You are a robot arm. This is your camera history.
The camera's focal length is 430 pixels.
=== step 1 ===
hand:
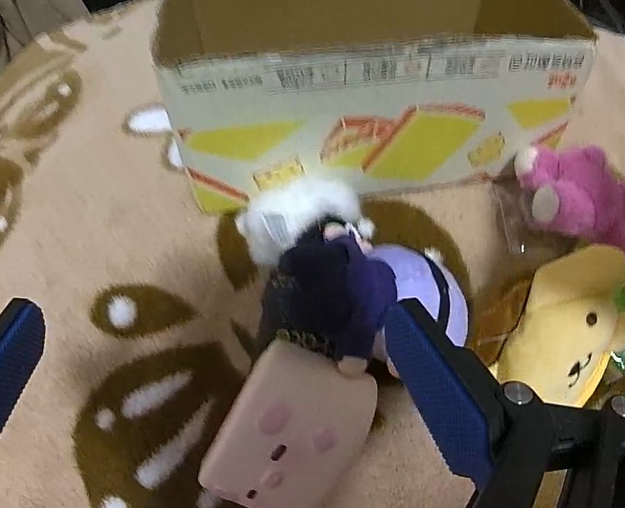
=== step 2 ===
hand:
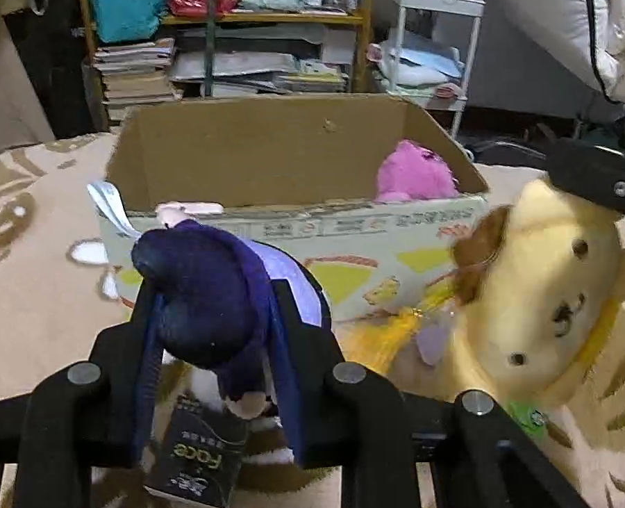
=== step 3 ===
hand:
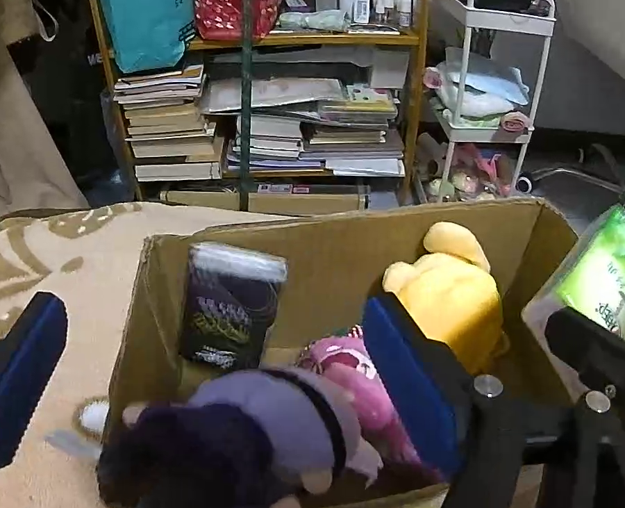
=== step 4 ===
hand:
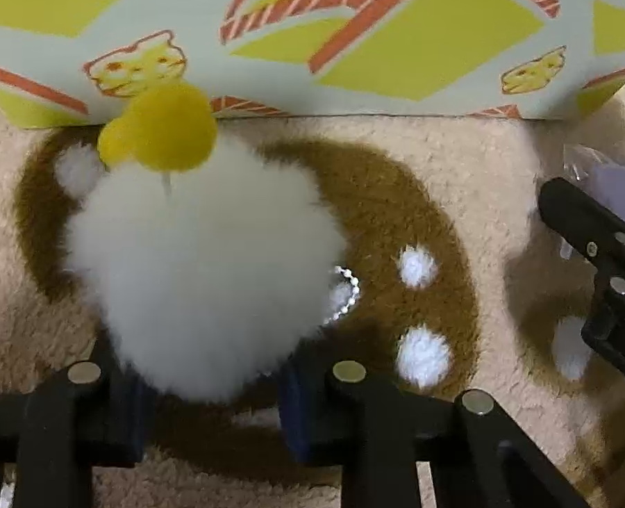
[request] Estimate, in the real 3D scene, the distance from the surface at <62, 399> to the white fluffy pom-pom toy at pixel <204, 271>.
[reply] The Euclidean distance from the surface at <62, 399> to the white fluffy pom-pom toy at pixel <204, 271> measures 3.7 centimetres.
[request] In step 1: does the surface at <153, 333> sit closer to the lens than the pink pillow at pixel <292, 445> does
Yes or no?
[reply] No.
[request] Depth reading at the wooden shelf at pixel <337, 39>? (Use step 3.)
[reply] The distance between the lens and the wooden shelf at pixel <337, 39> is 78.3 centimetres.
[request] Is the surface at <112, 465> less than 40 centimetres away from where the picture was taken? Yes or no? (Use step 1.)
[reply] Yes.
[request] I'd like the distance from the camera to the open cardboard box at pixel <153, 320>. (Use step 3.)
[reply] The open cardboard box at pixel <153, 320> sits 20.5 centimetres from the camera.
